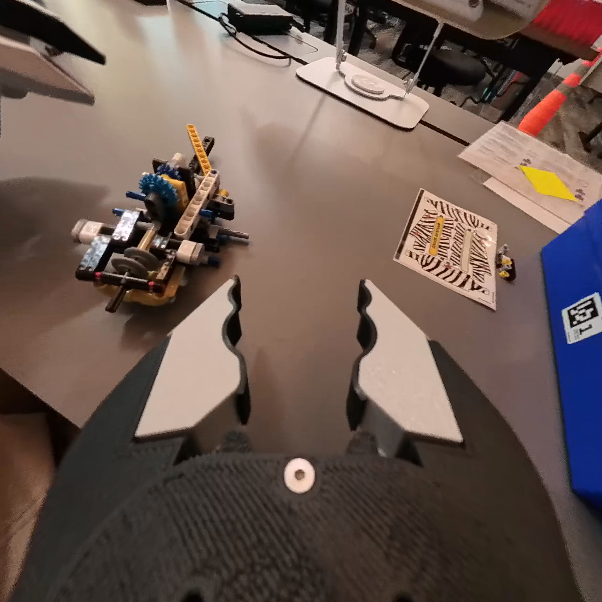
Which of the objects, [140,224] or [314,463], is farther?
[140,224]

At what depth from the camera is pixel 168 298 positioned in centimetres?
15.9

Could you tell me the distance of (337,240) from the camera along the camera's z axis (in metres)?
0.24

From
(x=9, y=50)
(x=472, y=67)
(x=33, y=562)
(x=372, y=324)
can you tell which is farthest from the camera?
(x=472, y=67)

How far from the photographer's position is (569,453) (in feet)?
0.58

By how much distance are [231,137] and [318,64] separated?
323 millimetres

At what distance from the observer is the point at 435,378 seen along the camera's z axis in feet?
0.25

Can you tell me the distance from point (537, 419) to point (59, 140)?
46.5 cm

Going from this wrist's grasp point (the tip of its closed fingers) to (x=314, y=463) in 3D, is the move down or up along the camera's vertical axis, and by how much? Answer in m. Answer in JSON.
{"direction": "down", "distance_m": 0.048}

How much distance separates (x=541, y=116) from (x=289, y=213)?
2.88 m

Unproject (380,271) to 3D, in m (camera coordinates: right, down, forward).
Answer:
(0.073, -0.027, 0.233)

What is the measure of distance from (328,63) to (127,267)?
57.2 centimetres

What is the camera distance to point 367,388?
7.2 centimetres

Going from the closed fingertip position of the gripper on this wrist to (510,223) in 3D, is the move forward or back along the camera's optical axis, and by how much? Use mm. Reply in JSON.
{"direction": "forward", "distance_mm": 172}

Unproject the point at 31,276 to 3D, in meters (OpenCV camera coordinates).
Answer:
(-0.175, -0.016, 0.164)

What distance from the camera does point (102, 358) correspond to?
14.9 cm

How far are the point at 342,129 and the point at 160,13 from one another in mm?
406

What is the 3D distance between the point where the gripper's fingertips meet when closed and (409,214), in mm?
204

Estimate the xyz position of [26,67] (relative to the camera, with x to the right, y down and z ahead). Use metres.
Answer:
(-0.140, -0.119, 0.128)

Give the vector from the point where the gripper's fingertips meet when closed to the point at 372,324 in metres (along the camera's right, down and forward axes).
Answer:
(0.027, 0.023, -0.055)

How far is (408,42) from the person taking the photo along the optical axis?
176.9 centimetres

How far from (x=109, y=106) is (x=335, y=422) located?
0.39 metres

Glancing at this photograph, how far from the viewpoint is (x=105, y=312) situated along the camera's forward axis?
16.2cm

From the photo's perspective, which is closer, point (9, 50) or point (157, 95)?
point (9, 50)

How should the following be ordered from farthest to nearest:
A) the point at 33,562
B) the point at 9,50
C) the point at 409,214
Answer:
the point at 409,214, the point at 9,50, the point at 33,562

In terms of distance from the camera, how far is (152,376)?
2.94 inches

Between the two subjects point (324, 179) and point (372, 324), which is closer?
point (372, 324)
